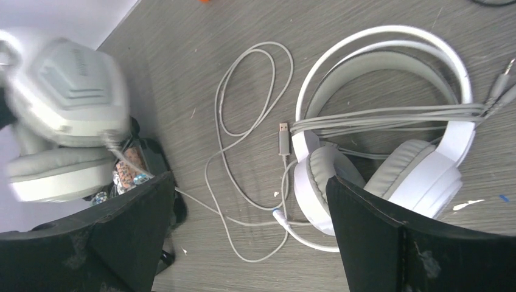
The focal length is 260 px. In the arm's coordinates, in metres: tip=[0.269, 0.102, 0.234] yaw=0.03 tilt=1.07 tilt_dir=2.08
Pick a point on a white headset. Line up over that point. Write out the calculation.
White headset: pixel (414, 180)
Spot straight below the gripper: (369, 165)
Error right in the picture ~ 0.062 m
Error up in the picture ~ -0.008 m
Picture right, in the arm's axes = (cos(yaw), sin(yaw)) = (cos(0.03), sin(0.03)) = (1.000, 0.030)
Picture up, in the arm's axes = (-sin(yaw), cos(yaw)) = (-0.030, 1.000)
Move = error right * picture right + error up * picture up = 0.062 * (1.000, 0.030) + (-0.008) * (-0.030, 1.000) = (0.062, -0.006) m
Goal = tip + move = (0.269, 0.102) + (0.062, -0.006) = (0.331, 0.096) m
Distance to move = sqrt(0.062**2 + (-0.006)**2) = 0.062 m
Already lined up (within 0.02 m)? 0.062 >= 0.02, so no
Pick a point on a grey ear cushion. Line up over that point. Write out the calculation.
Grey ear cushion: pixel (409, 154)
Spot straight below the gripper: (369, 165)
Error right in the picture ~ 0.056 m
Error up in the picture ~ 0.014 m
Picture right, in the arm's axes = (cos(yaw), sin(yaw)) = (cos(0.03), sin(0.03)) = (1.000, 0.030)
Picture up, in the arm's axes = (-sin(yaw), cos(yaw)) = (-0.030, 1.000)
Move = error right * picture right + error up * picture up = 0.056 * (1.000, 0.030) + 0.014 * (-0.030, 1.000) = (0.056, 0.016) m
Goal = tip + move = (0.269, 0.102) + (0.056, 0.016) = (0.325, 0.118) m
Distance to move = sqrt(0.056**2 + 0.016**2) = 0.058 m
Already lined up (within 0.02 m)? 0.058 >= 0.02, so no
